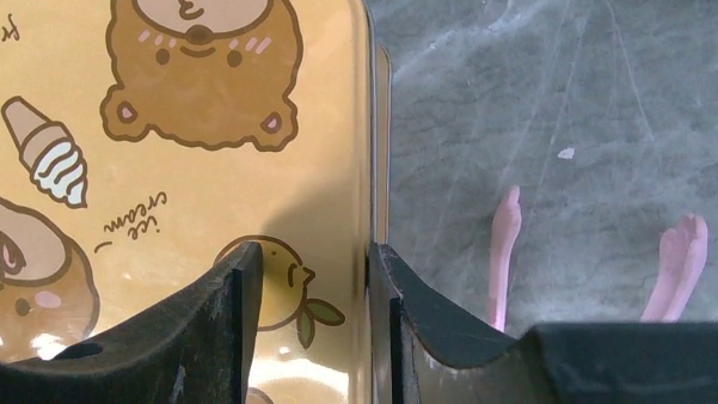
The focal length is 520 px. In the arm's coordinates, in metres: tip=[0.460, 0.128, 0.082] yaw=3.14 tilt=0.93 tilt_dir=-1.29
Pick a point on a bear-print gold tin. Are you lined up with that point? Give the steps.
Bear-print gold tin: at (94, 123)
Going straight down, the gripper lands at: (314, 255)
Offset right in the image ≈ -0.063 m
Offset up in the image ≈ 0.039 m
Image right, in the arm's axes = (cos(yaw), sin(yaw)) = (cos(3.14), sin(3.14)) = (-1.000, 0.002)
Image up, in the arm's axes = (-sin(yaw), cos(yaw)) = (-0.002, -1.000)
Move = offset right × image right + offset up × image up = -0.063 × (-1.000, 0.002) + 0.039 × (-0.002, -1.000) = (0.063, -0.039) m
Target = tip + move = (0.460, 0.128) + (0.063, -0.039) = (0.523, 0.089) m
Distance to move = √(0.063² + (-0.039)²) = 0.074 m
Lined up (within 0.02 m)? 0.074 ≥ 0.02, so no
